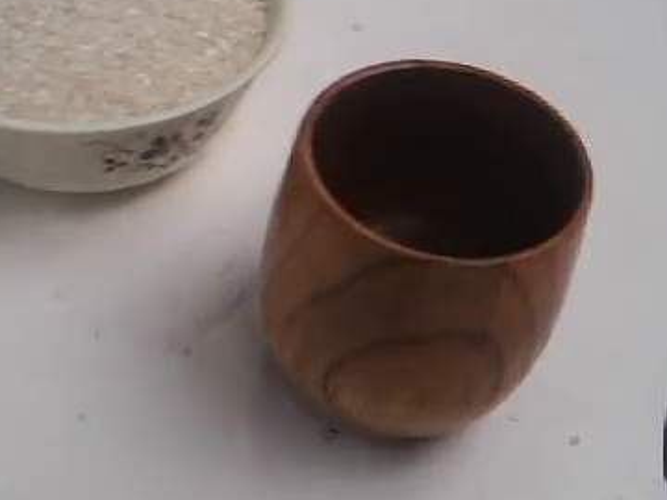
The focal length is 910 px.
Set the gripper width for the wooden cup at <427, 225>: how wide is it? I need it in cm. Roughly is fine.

7 cm

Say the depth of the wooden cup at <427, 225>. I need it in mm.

255 mm

